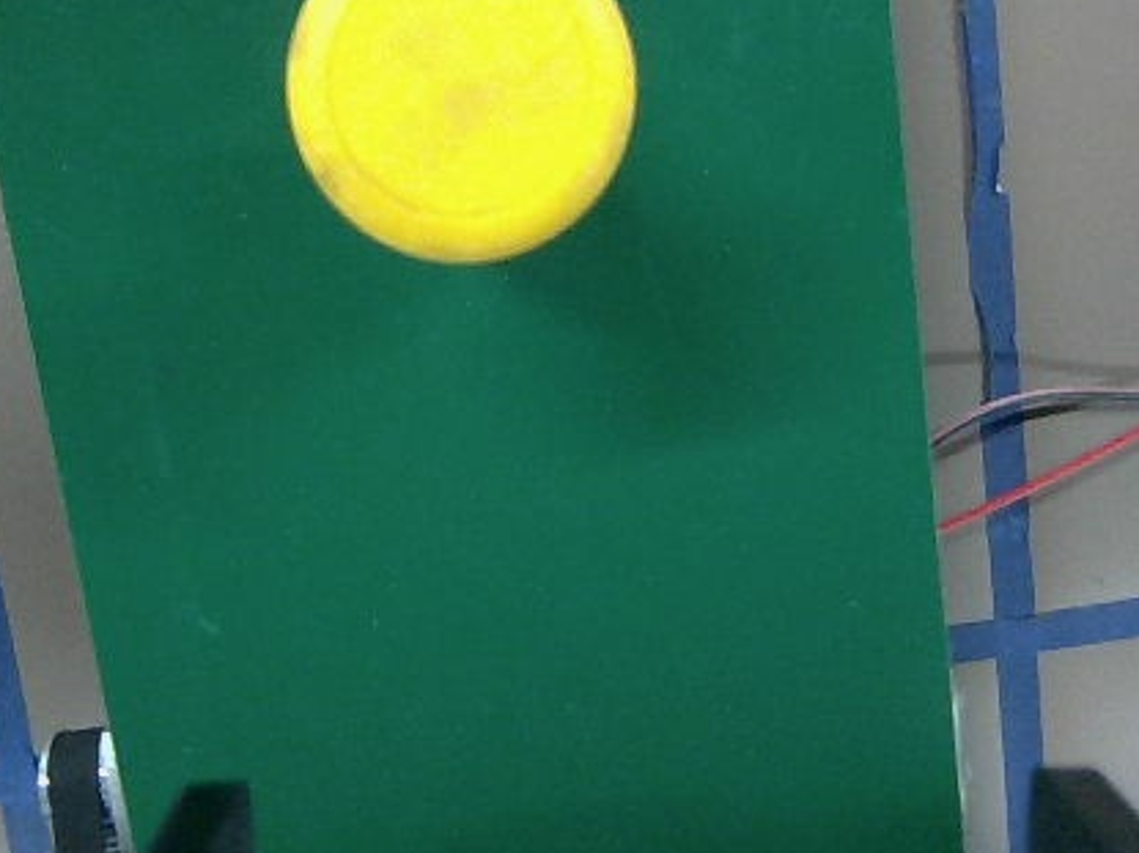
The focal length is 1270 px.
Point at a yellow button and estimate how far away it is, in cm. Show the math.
Location: (462, 58)
Edge pixels: (289, 83), (635, 83)
Size in the image = 635 - 289 = 346 px
True size ≈ 4.4 cm
Depth = focal length * true size / size in the image = 1270 * 4.4 / 346 = 16.2 cm
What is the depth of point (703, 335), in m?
0.214
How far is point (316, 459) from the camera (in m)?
0.214
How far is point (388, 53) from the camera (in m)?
0.157
